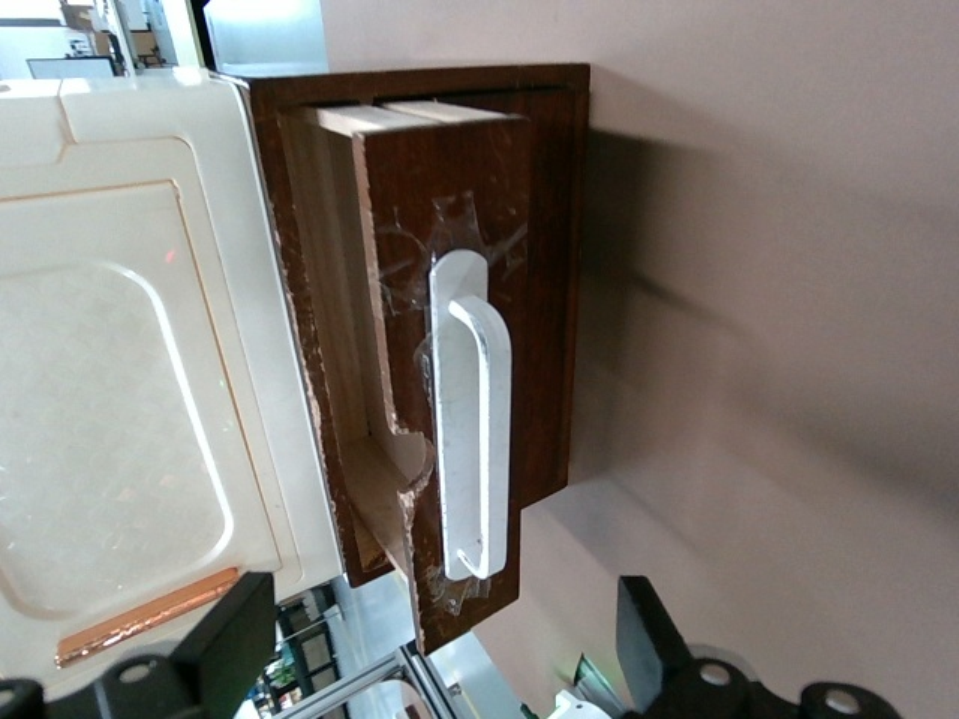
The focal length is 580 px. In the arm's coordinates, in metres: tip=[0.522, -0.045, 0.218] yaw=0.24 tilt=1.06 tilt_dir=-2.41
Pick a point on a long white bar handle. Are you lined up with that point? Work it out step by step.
Long white bar handle: at (484, 435)
Spot straight below the gripper: (876, 332)
Offset right in the image: about -0.085 m
Offset up in the image: about -0.047 m
Image right, in the arm's axes = (cos(yaw), sin(yaw)) = (cos(0.24), sin(0.24)) = (0.971, 0.238)
Image up, in the arm's axes = (-sin(yaw), cos(yaw)) = (-0.238, 0.971)
Move = offset right * image right + offset up * image up = -0.085 * (0.971, 0.238) + (-0.047) * (-0.238, 0.971) = (-0.071, -0.066) m
Goal = tip + move = (0.522, -0.045) + (-0.071, -0.066) = (0.451, -0.111) m
Length of the move = sqrt((-0.071)^2 + (-0.066)^2) = 0.097 m
Lined up (within 0.02 m)? 0.097 >= 0.02, so no
